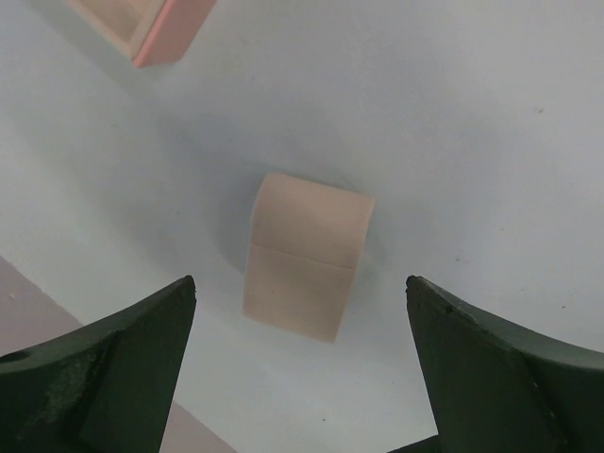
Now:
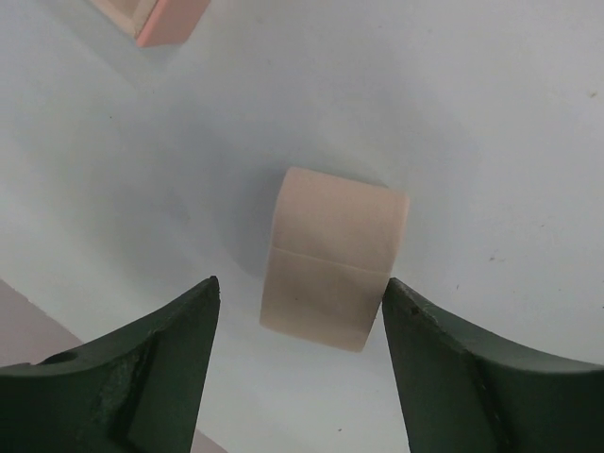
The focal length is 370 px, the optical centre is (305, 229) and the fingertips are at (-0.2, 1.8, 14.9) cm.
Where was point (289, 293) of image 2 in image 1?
[267, 285]
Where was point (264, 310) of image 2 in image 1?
[246, 301]
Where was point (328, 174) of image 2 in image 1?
[305, 178]
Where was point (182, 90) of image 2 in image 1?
[177, 102]
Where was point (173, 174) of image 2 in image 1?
[167, 177]
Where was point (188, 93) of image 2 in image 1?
[182, 105]
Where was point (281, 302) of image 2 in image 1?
[260, 294]
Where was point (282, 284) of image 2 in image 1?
[261, 277]
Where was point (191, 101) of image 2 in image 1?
[184, 112]
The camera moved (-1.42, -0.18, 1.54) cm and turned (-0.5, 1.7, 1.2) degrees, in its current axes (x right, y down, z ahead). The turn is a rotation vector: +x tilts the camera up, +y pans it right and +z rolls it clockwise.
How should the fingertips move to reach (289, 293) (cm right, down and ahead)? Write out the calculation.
Same point in image 1: (267, 285)
Lens distortion: small
Corrected for the turn = (267, 285) rotated by (0.5, -1.7, -1.2) degrees = (257, 283)
Shift in x = 257 - 289 = -32 px
Pixels from centre = 257 - 305 = -48 px
Depth = (focal length * move right - pixels from centre * move ahead) / shift = (370 * (-1.42) - (-48) * 1.54) / (-32) = (-525.4 - (-73.92)) / (-32) = -451.48 / (-32) = 14.1 cm
Right of the camera = (x - centre x) * depth / focal length = (289 - 305) * 14.1 / 370 = -0.6 cm
Down from the camera = (y - centre y) * depth / focal length = (293 - 229) * 14.1 / 370 = 2.4 cm
Offset = (right, down, depth) - fingertips = (-0.6, 2.4, 14.1) - (-0.2, 1.8, 14.9) = (-0.4, 0.6, -0.8) cm
Would the fingertips close on that exact spot? yes
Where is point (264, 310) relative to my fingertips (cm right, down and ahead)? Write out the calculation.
Same point in image 1: (246, 301)
Lens distortion: small
Corrected for the turn = (246, 301) rotated by (0.5, -1.7, -1.2) degrees = (236, 299)
Shift in x = 236 - 264 = -28 px
Pixels from centre = 236 - 305 = -69 px
Depth = (focal length * move right - pixels from centre * move ahead) / shift = (370 * (-1.42) - (-69) * 1.54) / (-28) = (-525.4 - (-106.26)) / (-28) = -419.14 / (-28) = 15.0 cm
Right of the camera = (x - centre x) * depth / focal length = (264 - 305) * 15.0 / 370 = -1.7 cm
Down from the camera = (y - centre y) * depth / focal length = (310 - 229) * 15.0 / 370 = 3.3 cm
Offset = (right, down, depth) - fingertips = (-1.7, 3.3, 15.0) - (-0.2, 1.8, 14.9) = (-1.5, 1.5, 0.1) cm
Would the fingertips close on that exact spot? maybe
